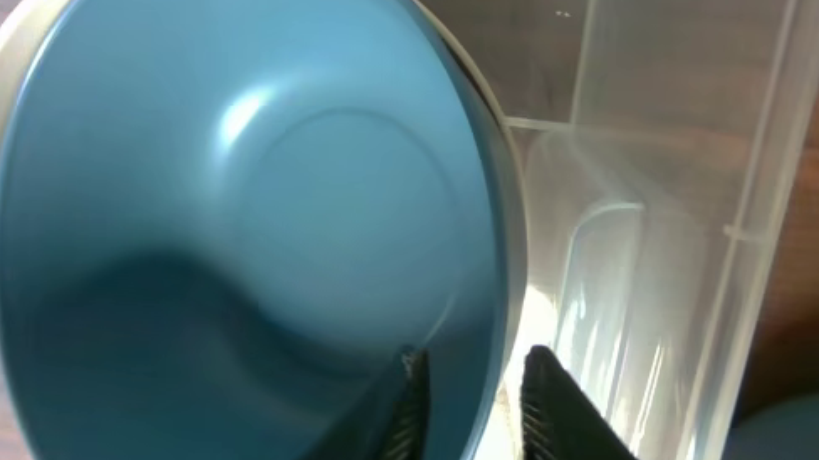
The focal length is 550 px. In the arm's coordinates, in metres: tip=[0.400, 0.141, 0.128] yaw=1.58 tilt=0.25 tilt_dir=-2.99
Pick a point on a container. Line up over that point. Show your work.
Container: pixel (635, 5)
Going straight down, the gripper lands at: (481, 216)
Gap right in the picture ≈ 0.058 m
Gap up in the picture ≈ 0.085 m
Picture right, in the arm's axes = (cos(yaw), sin(yaw)) = (cos(1.58), sin(1.58)) = (-0.009, 1.000)
Picture up, in the arm's axes = (-sin(yaw), cos(yaw)) = (-1.000, -0.009)
Move = gap right × picture right + gap up × picture up = 0.058 × (-0.009, 1.000) + 0.085 × (-1.000, -0.009) = (-0.086, 0.057) m
New position = tip + move = (0.400, 0.141) + (-0.086, 0.057) = (0.314, 0.198) m
Length of the move = √((-0.086)² + 0.057²) = 0.103 m
Lined up before the move (within 0.02 m)? 0.103 ≥ 0.02, so no
